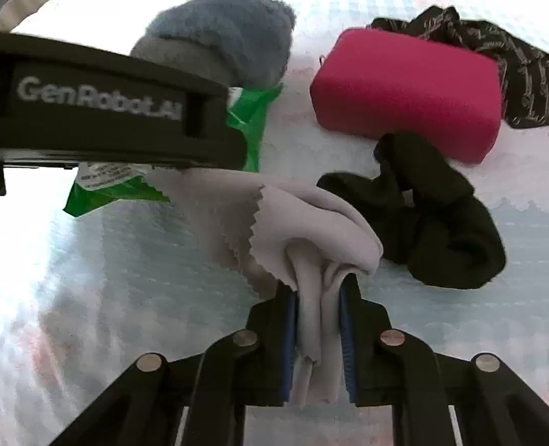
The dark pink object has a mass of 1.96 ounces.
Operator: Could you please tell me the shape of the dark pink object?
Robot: A rounded rectangular block
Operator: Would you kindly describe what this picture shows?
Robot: A black gripper is over a crumpled pale cloth on a light surface, with a dark pink block-shaped item, black fabric, a green packet and a grey soft item nearby.
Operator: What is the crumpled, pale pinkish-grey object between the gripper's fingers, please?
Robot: A piece of cloth
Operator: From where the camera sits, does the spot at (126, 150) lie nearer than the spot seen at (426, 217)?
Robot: Yes.
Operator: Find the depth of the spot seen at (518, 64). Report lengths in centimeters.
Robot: Approximately 13.2 cm.
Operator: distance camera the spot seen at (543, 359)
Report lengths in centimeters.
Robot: Approximately 9.1 cm.
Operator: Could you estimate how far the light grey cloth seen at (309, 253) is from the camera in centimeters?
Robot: Approximately 10.6 cm.
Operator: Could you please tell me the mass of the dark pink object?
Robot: The dark pink object has a mass of 1.96 ounces.
